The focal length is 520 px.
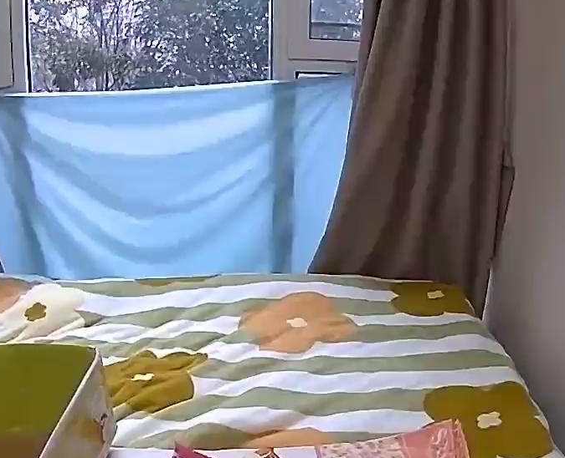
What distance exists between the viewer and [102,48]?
1.614 metres

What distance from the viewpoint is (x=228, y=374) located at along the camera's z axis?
104.6 centimetres

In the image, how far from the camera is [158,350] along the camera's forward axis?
3.761 feet

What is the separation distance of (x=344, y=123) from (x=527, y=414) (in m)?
1.113

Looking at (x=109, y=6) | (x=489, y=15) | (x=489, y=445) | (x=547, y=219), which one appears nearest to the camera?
(x=489, y=445)

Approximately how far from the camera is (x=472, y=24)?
4.517ft

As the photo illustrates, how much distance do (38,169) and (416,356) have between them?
54.70 inches

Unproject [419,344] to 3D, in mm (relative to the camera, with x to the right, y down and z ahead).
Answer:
(324, 263, 1159)

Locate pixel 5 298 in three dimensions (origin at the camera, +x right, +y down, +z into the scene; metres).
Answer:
(-0.822, 0.168, 1.366)

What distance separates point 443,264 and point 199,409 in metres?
1.008

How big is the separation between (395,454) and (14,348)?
49.3cm

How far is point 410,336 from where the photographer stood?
1.200 meters

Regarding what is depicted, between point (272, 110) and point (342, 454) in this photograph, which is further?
point (272, 110)

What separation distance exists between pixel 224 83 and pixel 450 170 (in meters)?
0.772

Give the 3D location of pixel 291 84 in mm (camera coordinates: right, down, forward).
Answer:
(31, -481, 1656)

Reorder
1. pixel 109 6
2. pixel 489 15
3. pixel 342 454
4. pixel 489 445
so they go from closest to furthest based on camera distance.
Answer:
pixel 342 454 < pixel 489 445 < pixel 489 15 < pixel 109 6

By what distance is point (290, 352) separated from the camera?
1.138m

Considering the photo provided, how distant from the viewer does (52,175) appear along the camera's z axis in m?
1.689

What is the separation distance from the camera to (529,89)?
4.278ft

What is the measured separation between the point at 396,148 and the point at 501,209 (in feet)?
1.196

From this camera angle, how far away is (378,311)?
4.327 feet

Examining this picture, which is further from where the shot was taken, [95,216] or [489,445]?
[95,216]

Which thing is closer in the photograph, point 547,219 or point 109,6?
point 547,219
